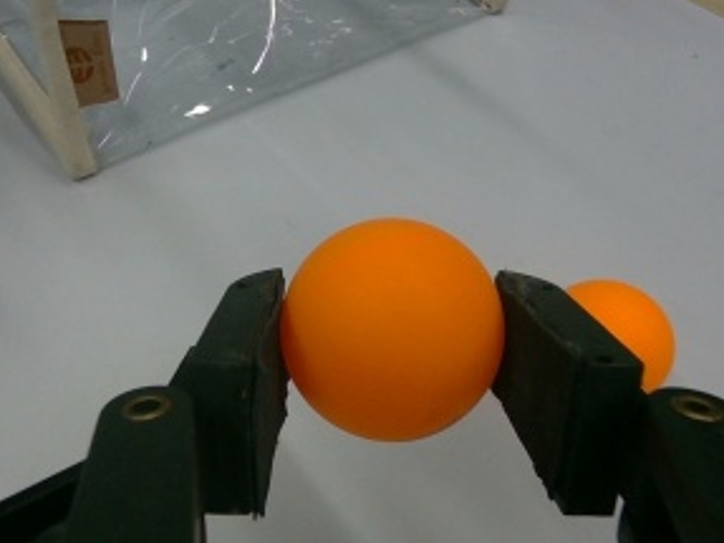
### Give me the depth of the orange ball seen at 619,301.
(a) 2 inches (b) 1 inch (c) 6 inches (d) 4 inches
(c)

### Let me know the depth of the small brown label.
(a) 4 inches (b) 3 inches (c) 8 inches (d) 6 inches
(c)

